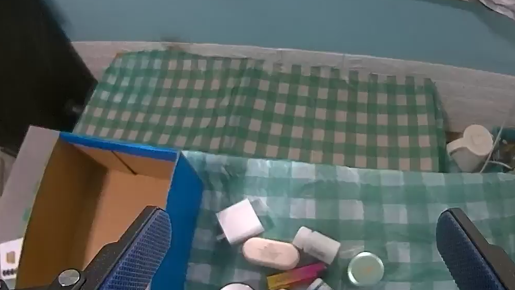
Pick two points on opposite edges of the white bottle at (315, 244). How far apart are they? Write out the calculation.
Real span ≈ 5.9 cm
Edge pixels: (295, 234), (337, 255)
Span in pixels = sqrt((337 - 295)^2 + (255 - 234)^2) = 47 px
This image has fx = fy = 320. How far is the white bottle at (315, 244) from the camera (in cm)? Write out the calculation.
Depth = focal length * real span / span in pixels = 320 * 5.9 / 47 = 40.2 cm
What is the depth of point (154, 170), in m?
0.43
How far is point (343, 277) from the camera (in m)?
0.39
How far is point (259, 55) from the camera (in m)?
1.01
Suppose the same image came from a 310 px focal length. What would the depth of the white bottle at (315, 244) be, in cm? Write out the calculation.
Depth = focal length * real span / span in pixels = 310 * 5.9 / 47 = 38.9 cm
